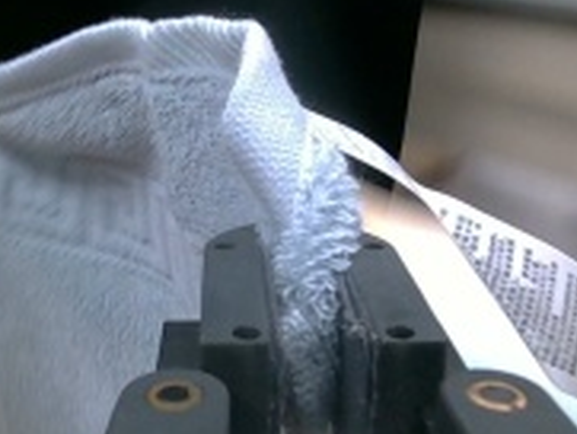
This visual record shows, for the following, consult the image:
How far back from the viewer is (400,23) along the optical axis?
141.1cm

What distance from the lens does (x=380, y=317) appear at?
8.6 centimetres

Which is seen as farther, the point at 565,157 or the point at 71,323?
the point at 565,157

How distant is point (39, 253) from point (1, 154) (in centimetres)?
3.1

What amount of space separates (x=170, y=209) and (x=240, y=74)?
42 millimetres

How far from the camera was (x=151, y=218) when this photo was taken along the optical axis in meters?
0.18

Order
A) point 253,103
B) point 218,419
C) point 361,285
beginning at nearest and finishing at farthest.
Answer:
point 218,419
point 361,285
point 253,103

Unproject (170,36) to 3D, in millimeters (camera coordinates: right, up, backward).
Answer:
(-30, 45, -172)

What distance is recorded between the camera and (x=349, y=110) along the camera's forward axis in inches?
58.31

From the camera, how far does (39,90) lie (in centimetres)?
18.7

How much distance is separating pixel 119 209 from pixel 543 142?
5.159ft

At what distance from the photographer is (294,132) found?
0.458 feet

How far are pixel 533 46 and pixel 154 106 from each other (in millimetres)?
1515

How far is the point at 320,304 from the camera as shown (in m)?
0.10

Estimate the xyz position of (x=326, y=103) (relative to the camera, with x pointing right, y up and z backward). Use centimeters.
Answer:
(7.6, 23.3, -145.7)

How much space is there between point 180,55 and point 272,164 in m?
0.06

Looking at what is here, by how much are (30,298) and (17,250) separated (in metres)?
0.01

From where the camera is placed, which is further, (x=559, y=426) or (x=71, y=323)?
(x=71, y=323)

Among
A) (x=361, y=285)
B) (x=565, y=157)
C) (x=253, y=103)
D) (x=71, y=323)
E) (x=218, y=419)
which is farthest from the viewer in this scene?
(x=565, y=157)

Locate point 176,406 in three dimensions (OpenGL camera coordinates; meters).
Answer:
(-0.012, -0.020, -0.070)

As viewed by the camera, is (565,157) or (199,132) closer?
(199,132)

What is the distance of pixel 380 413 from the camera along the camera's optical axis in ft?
0.27

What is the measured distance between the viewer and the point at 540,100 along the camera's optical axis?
1585 mm
